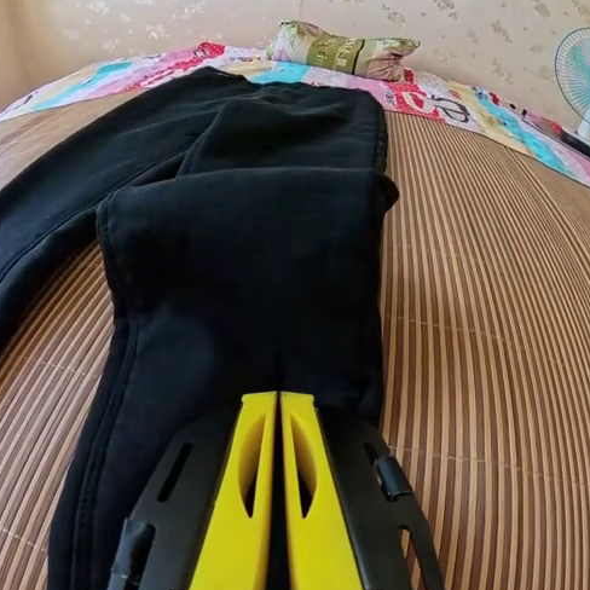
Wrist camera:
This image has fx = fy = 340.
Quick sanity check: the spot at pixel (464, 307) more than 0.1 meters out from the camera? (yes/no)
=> Yes
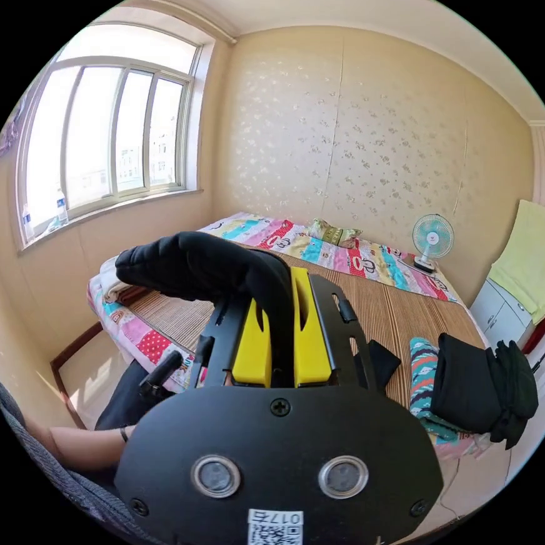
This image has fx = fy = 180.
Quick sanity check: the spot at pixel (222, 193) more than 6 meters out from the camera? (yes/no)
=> No
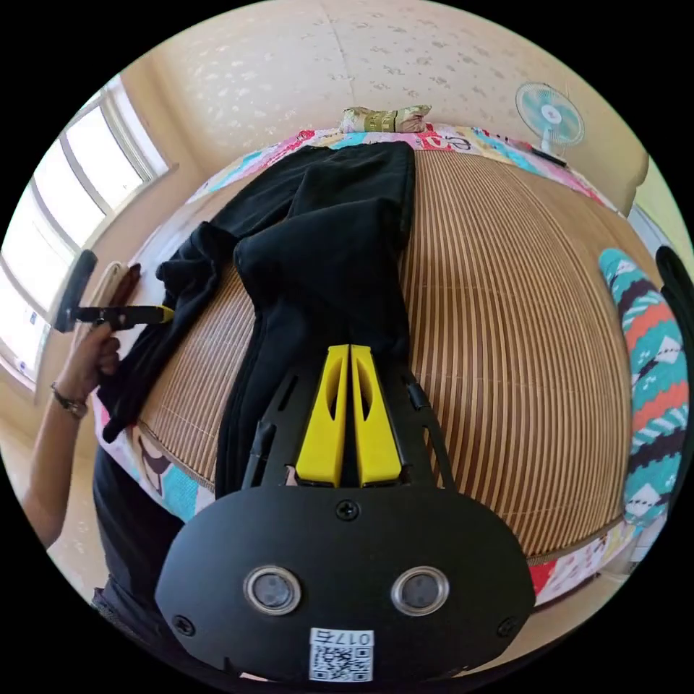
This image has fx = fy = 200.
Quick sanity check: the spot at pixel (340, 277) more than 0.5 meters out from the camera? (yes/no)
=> No
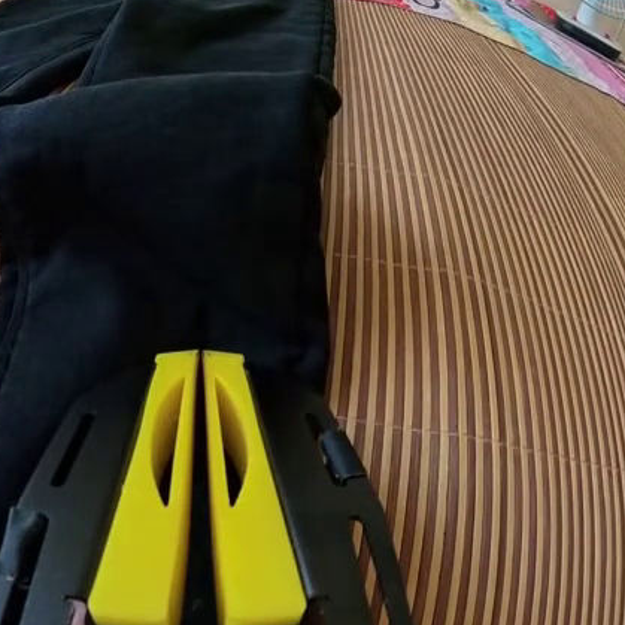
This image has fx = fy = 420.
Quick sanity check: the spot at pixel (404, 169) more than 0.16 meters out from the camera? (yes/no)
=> Yes
